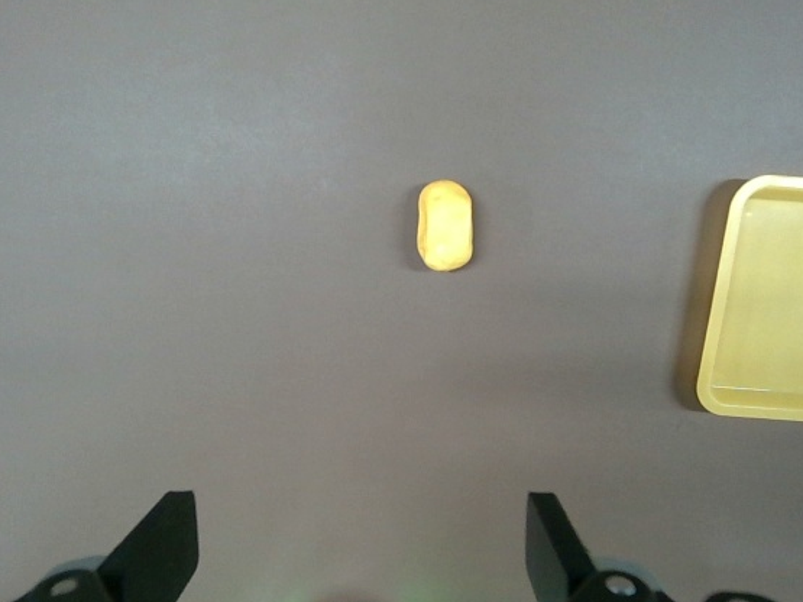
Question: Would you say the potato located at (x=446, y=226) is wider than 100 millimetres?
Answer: no

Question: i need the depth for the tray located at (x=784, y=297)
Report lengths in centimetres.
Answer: around 60.1 centimetres

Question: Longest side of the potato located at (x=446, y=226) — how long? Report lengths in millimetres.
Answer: around 91 millimetres

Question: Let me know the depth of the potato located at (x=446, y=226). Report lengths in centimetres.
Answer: around 55.5 centimetres

